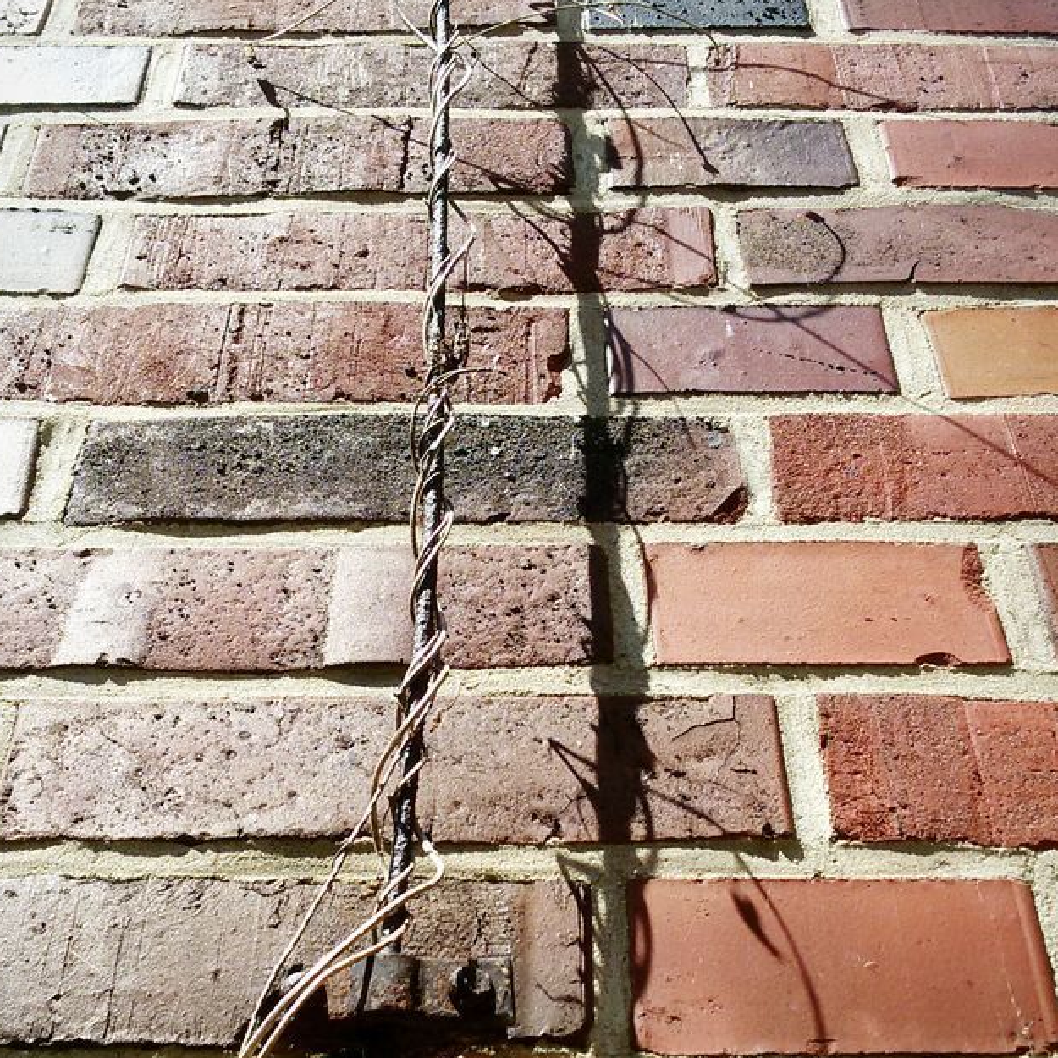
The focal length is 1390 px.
### So how far away from us is the weathered brick at (342,754) in this picture?
A. 7 inches B. 15 inches
B.

### What's the range from the camera to the gray brick at (381,473)?
A. 17 inches B. 9 inches
A.

### real length of the gray brick at (381,473)?
A. 8 inches B. 4 inches
A.

